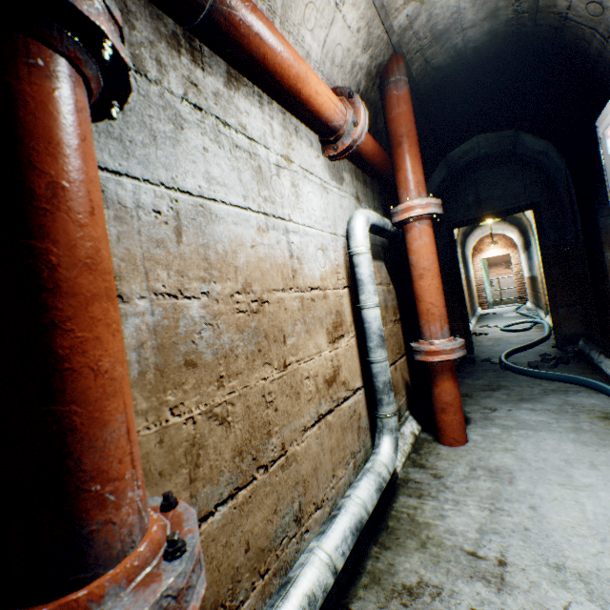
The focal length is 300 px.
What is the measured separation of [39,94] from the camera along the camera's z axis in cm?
51

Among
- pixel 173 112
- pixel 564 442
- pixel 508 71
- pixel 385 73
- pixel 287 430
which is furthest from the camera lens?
pixel 508 71

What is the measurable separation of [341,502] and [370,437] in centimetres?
58

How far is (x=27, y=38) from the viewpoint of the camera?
51 cm

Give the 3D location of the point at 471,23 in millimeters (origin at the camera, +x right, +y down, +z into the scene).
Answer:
(1238, -2096, 2270)

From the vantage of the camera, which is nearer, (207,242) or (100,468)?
(100,468)

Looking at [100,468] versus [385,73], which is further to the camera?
[385,73]

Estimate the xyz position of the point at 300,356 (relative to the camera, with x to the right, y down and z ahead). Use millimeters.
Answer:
(-20, 239, 1402)

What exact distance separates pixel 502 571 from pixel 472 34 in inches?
134

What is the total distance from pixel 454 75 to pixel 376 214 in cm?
184

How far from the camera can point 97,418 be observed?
51 centimetres

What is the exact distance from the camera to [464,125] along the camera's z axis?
3691mm

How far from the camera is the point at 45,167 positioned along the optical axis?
502 mm

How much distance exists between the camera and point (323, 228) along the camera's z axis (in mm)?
1783

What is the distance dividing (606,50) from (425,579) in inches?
128

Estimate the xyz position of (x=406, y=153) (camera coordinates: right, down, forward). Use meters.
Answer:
(0.75, -1.12, 2.27)

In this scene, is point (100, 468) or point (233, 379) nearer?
point (100, 468)

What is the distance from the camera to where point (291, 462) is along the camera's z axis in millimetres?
1239

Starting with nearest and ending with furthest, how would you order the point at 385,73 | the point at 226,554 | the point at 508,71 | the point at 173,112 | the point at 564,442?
the point at 226,554 < the point at 173,112 < the point at 564,442 < the point at 385,73 < the point at 508,71

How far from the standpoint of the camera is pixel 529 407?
270 cm

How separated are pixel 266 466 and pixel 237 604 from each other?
1.24ft

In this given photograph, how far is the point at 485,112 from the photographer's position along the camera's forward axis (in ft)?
11.5

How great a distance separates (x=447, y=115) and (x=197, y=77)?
327 centimetres
